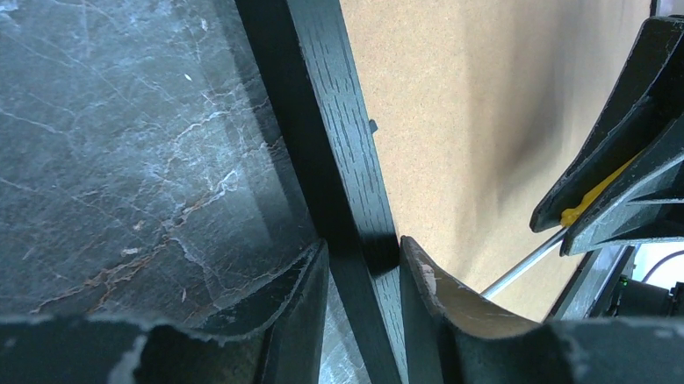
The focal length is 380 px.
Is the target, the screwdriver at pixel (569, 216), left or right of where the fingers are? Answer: Right, that's it.
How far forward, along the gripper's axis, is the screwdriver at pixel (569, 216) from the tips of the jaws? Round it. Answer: 3 centimeters forward.
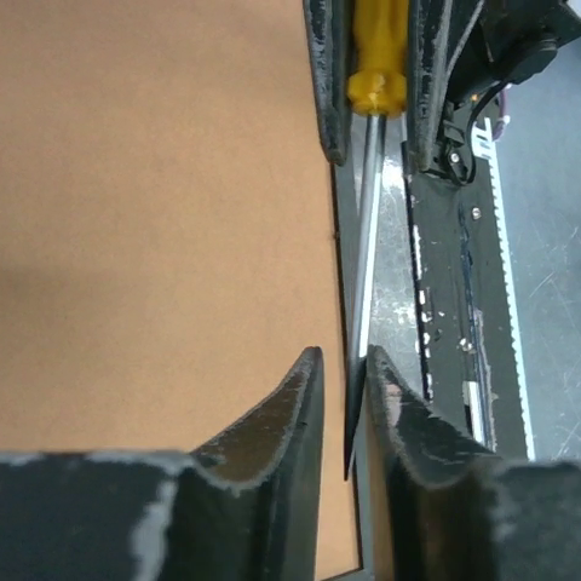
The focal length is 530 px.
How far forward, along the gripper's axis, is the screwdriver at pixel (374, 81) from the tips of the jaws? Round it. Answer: 4 centimeters forward.
